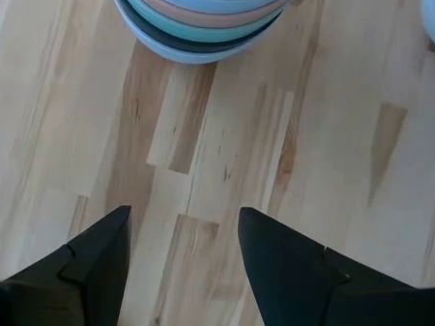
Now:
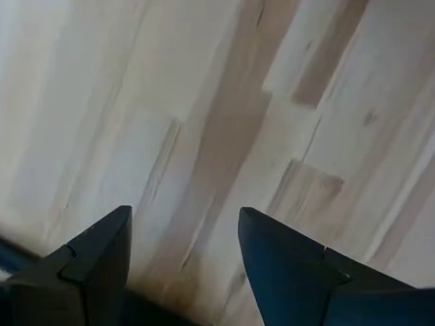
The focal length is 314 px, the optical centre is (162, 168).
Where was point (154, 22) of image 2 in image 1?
[53, 119]
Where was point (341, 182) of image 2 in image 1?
[217, 225]
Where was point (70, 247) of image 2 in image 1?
on the gripper
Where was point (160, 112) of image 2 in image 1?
[68, 191]
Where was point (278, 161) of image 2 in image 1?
[169, 216]
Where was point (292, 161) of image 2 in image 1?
[179, 215]
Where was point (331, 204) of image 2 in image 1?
[213, 243]
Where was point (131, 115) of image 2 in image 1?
[42, 196]
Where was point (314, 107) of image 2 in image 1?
[187, 172]
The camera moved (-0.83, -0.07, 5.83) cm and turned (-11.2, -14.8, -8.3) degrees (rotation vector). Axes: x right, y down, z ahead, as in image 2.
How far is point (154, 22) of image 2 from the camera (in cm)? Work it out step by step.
In image 1: (53, 119)
Lens distortion: small
Without the rotation = (53, 119) rotated by (11.2, 14.8, 8.3) degrees = (147, 48)
Disparity in y = 48 - 22 = 26 px
Pixels from centre = 48 - 168 = -120 px
Depth = (focal length * move down - pixels from centre * move ahead) / disparity = (314 * (-0.07) - (-120) * 5.83) / 26 = (-21.98 - (-699.6)) / 26 = 677.62 / 26 = 26.1 cm
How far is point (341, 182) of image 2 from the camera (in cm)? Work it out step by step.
In image 1: (217, 225)
Lens distortion: small
Without the rotation = (217, 225) rotated by (11.2, 14.8, 8.3) degrees = (299, 179)
Disparity in x = 299 - 341 = -42 px
Pixels from centre = 299 - 162 = 137 px
Depth = (focal length * move right - pixels from centre * move ahead) / disparity = (314 * (-0.83) - 137 * 5.83) / (-42) = (-260.62 - 798.71) / (-42) = -1059.33 / (-42) = 25.2 cm
